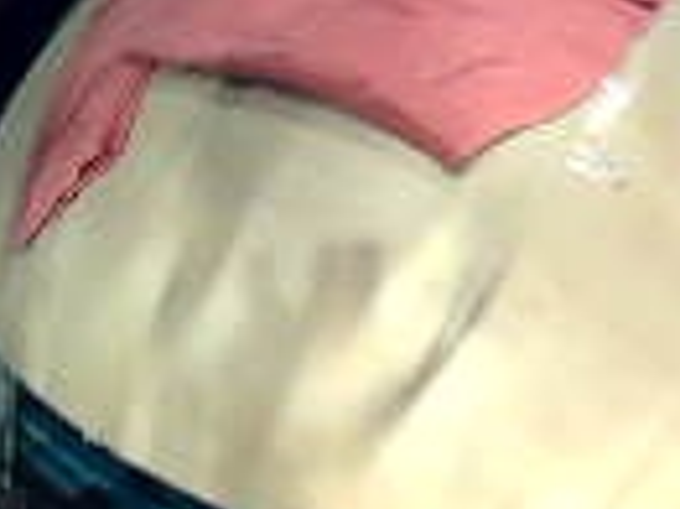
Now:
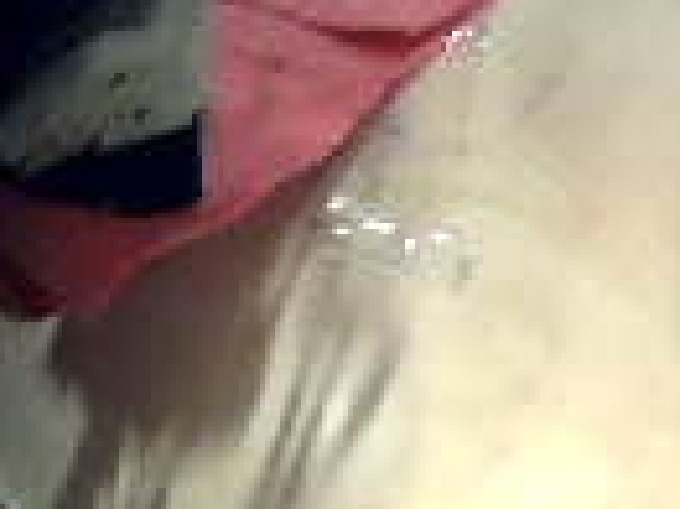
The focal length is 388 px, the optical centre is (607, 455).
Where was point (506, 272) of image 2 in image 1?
[642, 187]
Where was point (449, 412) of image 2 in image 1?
[612, 245]
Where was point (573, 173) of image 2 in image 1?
[673, 147]
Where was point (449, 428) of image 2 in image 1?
[611, 252]
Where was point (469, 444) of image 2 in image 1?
[619, 263]
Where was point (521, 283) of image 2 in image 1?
[649, 193]
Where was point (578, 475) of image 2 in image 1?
[672, 300]
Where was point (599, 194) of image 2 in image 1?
out of view
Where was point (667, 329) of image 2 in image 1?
out of view
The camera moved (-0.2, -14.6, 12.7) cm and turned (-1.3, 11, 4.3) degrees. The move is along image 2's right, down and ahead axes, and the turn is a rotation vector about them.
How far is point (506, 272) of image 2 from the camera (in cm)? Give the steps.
In image 1: (642, 187)
Lens distortion: too large to triangulate
Depth by eye ≈ 12.8 cm
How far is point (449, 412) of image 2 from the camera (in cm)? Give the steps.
In image 1: (612, 245)
Lens distortion: too large to triangulate
Depth by eye ≈ 13.3 cm
